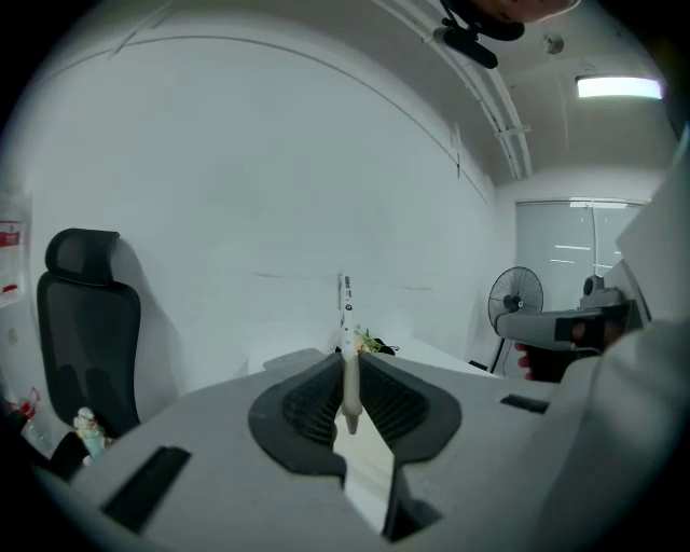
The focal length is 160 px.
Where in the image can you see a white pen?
(346, 322)

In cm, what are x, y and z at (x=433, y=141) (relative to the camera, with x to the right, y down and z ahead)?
(68.0, -104.7, 98.2)

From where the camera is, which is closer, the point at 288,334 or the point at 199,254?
the point at 199,254

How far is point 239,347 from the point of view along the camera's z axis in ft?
1.630

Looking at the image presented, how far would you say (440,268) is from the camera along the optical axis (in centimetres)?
108.4

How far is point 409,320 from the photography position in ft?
3.112

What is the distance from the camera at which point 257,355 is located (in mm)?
529

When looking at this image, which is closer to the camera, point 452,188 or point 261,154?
point 261,154

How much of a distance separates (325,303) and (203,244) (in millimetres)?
490

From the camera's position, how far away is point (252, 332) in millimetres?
520

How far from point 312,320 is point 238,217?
466 mm

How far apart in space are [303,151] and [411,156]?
2.280 feet

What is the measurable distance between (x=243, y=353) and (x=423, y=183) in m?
1.302

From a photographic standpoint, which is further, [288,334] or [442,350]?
[442,350]

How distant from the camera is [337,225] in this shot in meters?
0.652

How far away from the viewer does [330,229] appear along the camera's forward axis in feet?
2.091

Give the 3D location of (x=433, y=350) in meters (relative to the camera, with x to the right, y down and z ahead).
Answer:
(0.484, 0.430, 0.803)

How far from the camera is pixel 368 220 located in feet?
2.381
